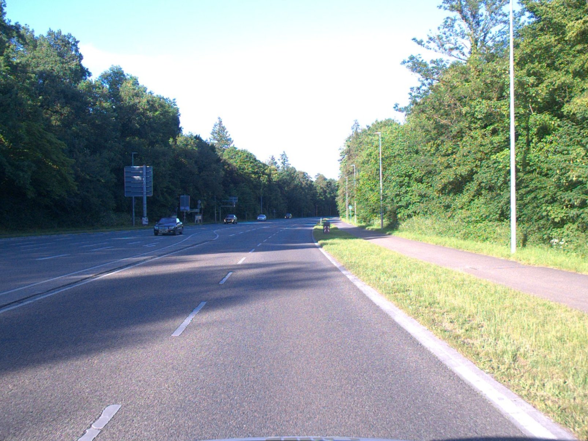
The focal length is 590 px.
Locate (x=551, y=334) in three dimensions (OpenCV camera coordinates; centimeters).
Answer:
(330, 140, 769)

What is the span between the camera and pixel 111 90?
75.2 metres

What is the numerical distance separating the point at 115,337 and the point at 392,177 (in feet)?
139

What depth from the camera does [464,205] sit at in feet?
107

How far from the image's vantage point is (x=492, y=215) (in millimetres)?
28599

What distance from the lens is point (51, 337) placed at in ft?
25.2

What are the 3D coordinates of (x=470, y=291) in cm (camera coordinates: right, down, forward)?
(372, 143, 1258)

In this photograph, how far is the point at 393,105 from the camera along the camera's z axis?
35.7 metres

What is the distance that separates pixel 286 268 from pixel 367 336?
10.4 meters

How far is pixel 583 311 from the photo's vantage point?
982 cm

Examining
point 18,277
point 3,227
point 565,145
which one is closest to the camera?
point 18,277

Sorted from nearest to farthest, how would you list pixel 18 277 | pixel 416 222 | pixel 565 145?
1. pixel 18 277
2. pixel 565 145
3. pixel 416 222

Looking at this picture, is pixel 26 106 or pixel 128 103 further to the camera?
pixel 128 103

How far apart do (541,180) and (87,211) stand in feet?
159

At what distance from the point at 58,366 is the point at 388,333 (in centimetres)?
430

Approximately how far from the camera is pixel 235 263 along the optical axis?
19.8 meters

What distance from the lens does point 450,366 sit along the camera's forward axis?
21.2 feet

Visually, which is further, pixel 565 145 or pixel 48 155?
pixel 48 155

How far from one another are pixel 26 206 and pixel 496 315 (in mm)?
46373

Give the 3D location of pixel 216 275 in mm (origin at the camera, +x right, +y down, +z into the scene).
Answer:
(-2085, 1413, 15884)

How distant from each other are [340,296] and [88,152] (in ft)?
164

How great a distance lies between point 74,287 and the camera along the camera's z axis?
42.0 ft
